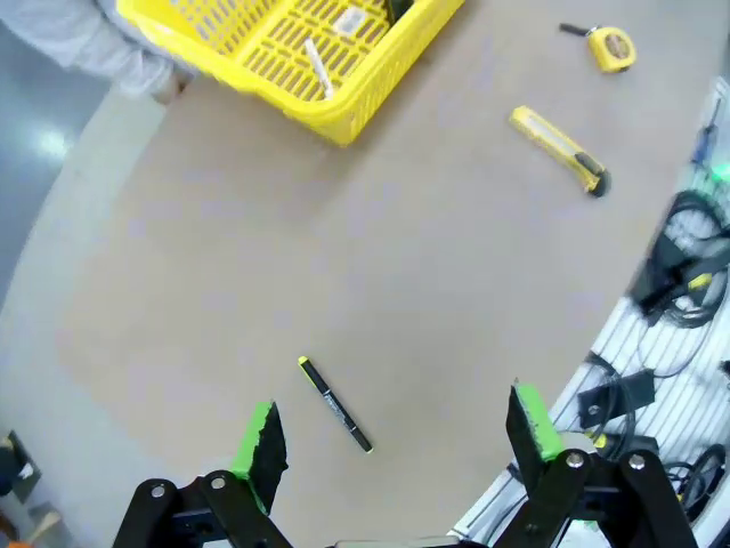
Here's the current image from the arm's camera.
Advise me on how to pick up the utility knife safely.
Keep the blade retracted and grip the handle
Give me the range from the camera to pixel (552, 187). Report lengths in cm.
43.1cm
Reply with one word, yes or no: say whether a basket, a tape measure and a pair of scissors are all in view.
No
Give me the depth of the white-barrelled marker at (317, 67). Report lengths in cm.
42.4cm
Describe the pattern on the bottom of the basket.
rows of small slots
